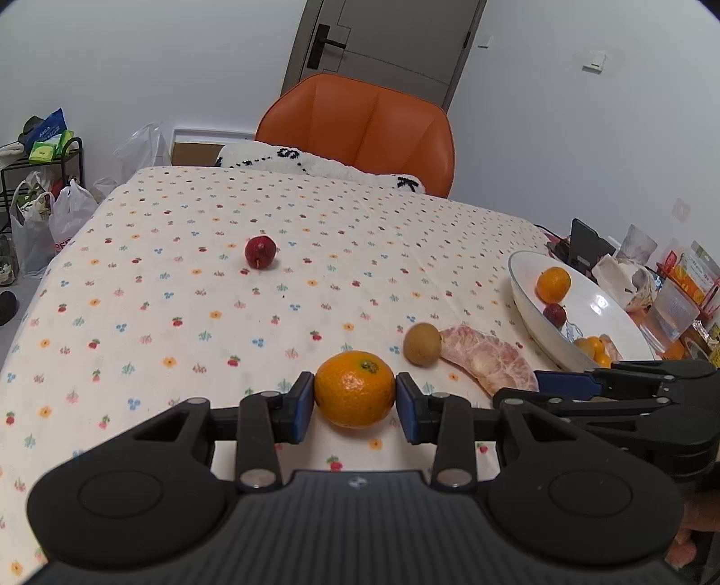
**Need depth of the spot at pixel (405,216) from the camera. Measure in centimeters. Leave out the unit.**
42.5

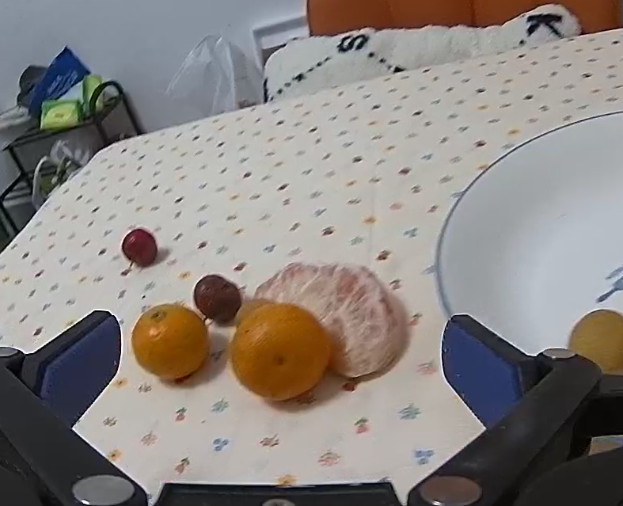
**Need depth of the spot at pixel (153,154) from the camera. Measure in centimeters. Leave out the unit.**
54.7

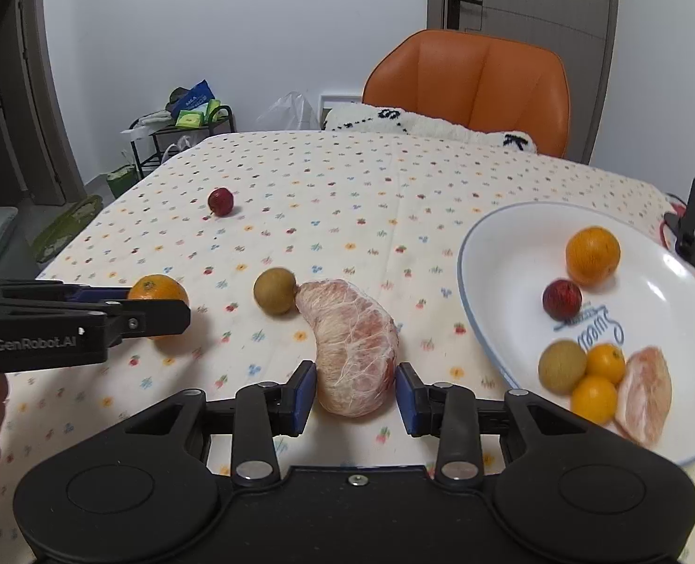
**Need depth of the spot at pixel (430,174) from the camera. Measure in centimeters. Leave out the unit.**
35.1

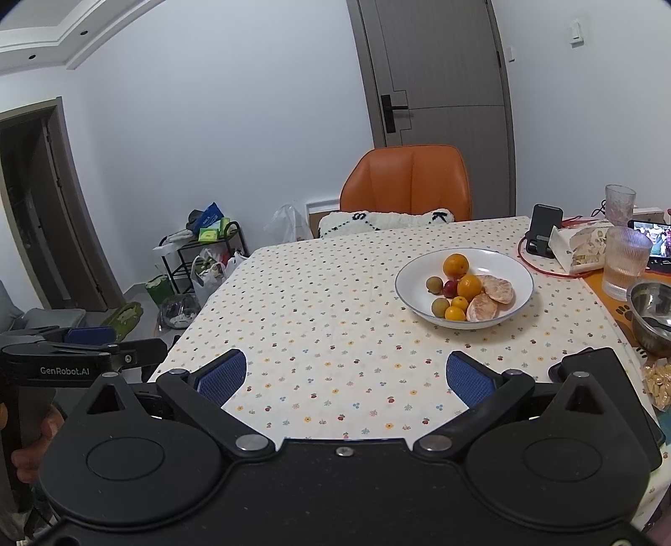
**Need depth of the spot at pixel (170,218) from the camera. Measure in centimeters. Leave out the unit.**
215.2

